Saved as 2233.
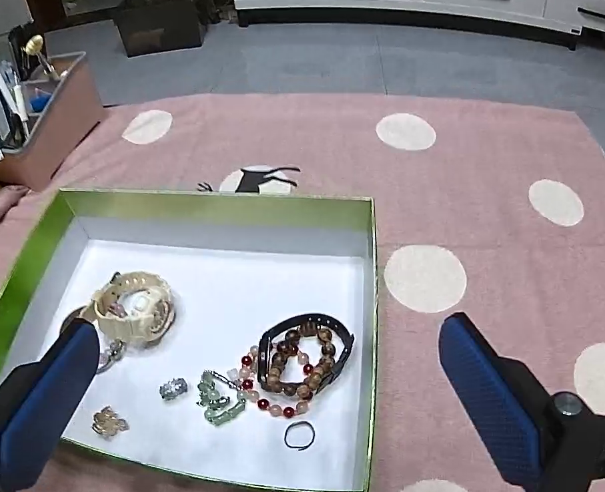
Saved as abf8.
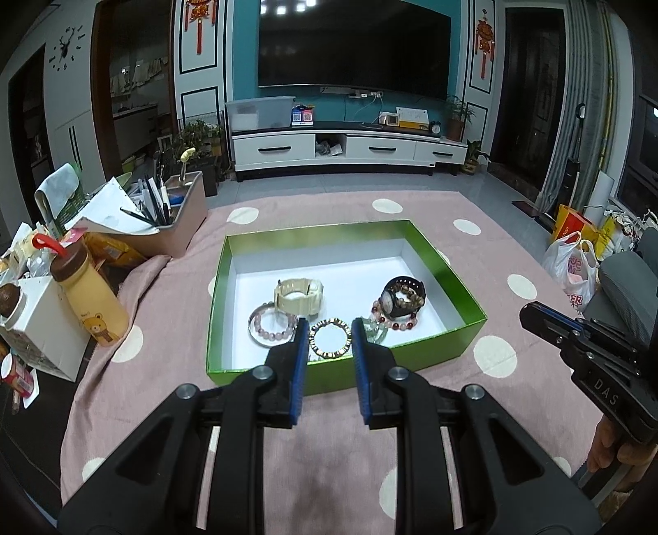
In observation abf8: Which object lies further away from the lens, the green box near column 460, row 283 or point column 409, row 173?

Point column 409, row 173.

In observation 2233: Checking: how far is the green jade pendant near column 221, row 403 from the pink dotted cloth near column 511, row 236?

0.299m.

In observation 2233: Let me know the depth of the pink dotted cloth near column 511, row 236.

0.364m.

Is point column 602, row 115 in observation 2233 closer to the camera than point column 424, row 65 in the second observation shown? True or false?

True.

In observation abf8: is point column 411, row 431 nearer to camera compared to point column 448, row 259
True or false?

True.

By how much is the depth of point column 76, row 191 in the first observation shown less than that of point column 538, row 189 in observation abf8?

1.507m.

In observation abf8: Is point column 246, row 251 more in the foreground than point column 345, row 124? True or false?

True.

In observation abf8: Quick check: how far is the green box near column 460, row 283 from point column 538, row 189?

2.620m.

